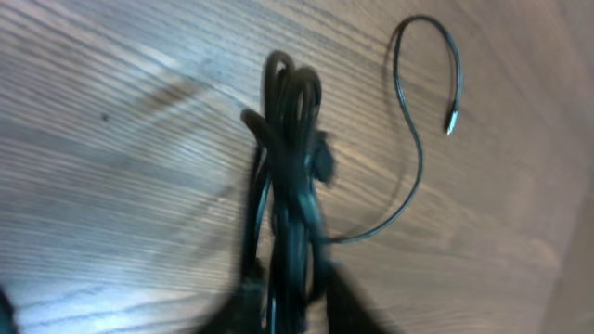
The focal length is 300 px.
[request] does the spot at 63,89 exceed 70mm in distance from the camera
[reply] Yes
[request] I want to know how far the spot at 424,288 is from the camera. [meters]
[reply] About 0.426m
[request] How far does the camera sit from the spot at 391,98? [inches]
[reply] About 12.8in
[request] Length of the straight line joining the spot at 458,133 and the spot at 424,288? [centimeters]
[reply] About 22.2cm
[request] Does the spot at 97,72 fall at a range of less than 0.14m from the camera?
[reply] No
